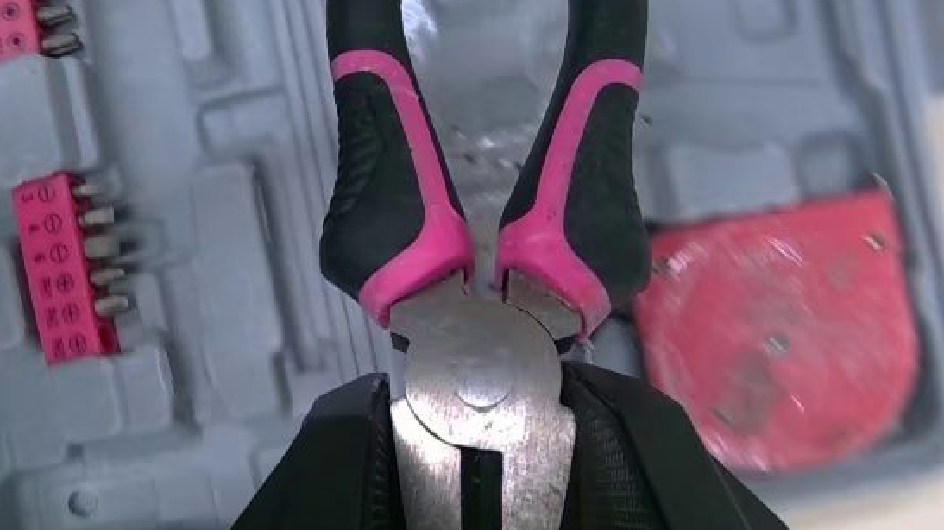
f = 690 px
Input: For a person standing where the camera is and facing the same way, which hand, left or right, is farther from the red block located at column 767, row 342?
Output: Left
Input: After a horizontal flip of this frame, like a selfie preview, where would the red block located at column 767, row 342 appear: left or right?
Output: Left
